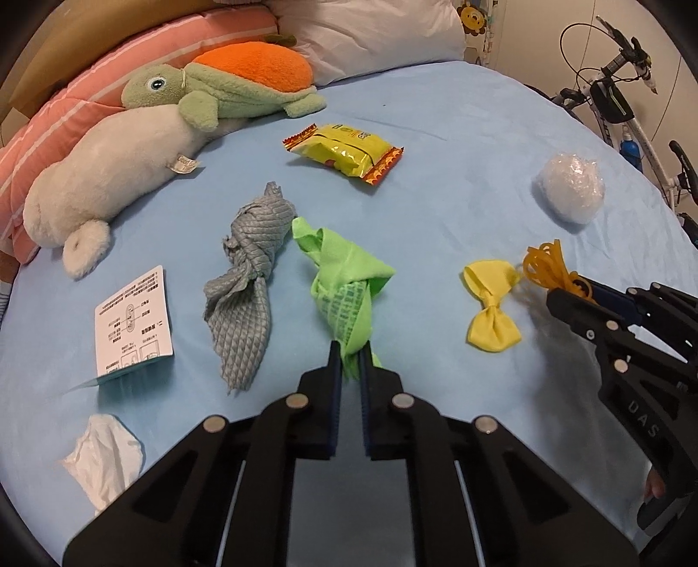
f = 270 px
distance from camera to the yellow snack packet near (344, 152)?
About 0.193 metres
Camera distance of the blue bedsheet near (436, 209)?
About 0.191 metres
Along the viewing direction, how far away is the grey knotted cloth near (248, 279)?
About 0.142 metres
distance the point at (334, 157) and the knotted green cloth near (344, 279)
About 0.129 metres
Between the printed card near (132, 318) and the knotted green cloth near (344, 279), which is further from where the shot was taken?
The printed card
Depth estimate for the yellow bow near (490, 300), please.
About 0.149 metres
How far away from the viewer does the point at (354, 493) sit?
About 0.102 metres
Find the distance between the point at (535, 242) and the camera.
About 0.175 metres
